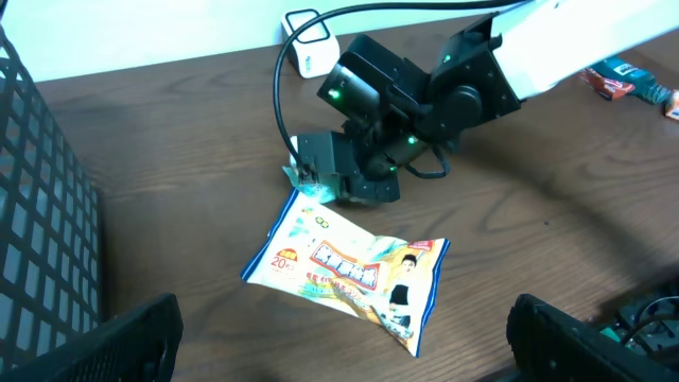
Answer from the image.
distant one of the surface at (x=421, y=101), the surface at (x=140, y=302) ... the surface at (x=140, y=302)
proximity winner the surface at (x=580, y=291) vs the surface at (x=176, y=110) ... the surface at (x=580, y=291)
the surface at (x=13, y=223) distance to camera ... 0.232 metres
